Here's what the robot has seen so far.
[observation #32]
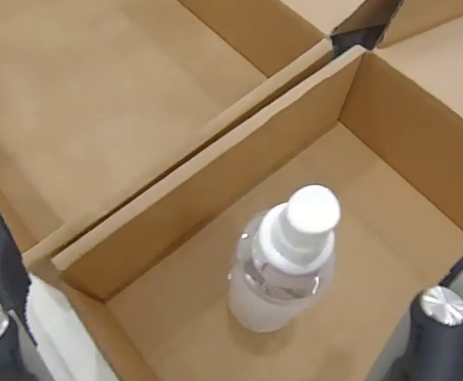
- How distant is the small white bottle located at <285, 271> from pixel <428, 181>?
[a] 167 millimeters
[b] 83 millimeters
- [a] 167 millimeters
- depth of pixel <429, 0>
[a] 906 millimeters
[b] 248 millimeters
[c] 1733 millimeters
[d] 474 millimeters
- [b] 248 millimeters
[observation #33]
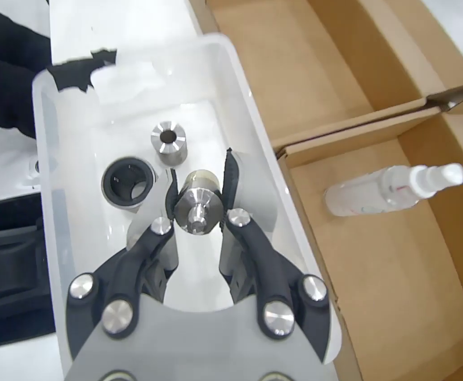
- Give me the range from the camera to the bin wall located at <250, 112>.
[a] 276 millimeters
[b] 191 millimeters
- [b] 191 millimeters
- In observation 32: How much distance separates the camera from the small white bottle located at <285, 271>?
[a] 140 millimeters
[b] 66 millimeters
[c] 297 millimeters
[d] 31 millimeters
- [a] 140 millimeters
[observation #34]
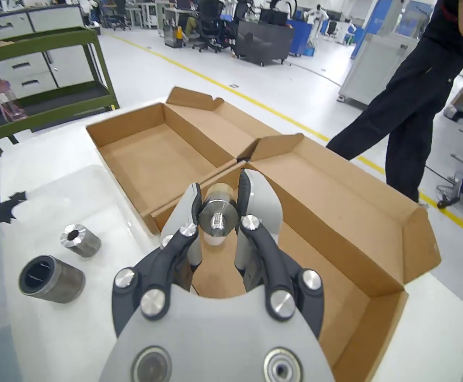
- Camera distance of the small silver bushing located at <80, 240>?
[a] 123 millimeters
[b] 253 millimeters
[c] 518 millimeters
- [b] 253 millimeters
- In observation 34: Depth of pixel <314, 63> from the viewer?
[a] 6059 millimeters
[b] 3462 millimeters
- [b] 3462 millimeters
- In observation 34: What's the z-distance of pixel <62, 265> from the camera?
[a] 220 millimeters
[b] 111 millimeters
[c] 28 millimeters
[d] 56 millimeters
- [a] 220 millimeters
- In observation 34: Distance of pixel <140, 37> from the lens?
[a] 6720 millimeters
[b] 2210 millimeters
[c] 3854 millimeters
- [c] 3854 millimeters
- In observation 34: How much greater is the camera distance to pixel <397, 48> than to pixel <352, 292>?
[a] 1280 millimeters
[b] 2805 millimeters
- [a] 1280 millimeters
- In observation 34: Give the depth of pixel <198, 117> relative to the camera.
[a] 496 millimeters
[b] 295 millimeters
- [a] 496 millimeters
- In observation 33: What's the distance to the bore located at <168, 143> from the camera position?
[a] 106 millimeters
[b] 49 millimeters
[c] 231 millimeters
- [c] 231 millimeters
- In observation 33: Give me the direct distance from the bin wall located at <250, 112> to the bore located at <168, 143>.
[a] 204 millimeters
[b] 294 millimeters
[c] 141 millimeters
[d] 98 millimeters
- [d] 98 millimeters
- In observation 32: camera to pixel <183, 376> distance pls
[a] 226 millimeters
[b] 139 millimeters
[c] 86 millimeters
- [a] 226 millimeters
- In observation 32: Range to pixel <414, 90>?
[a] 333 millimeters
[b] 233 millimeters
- [b] 233 millimeters
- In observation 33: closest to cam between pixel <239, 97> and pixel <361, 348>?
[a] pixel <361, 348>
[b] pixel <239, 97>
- [b] pixel <239, 97>
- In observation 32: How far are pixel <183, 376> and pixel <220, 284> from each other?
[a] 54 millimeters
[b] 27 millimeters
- [a] 54 millimeters
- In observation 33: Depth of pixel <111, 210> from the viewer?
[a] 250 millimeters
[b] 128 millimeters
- [a] 250 millimeters
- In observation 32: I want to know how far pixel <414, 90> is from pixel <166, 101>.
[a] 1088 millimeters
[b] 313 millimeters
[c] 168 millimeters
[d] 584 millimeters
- [c] 168 millimeters
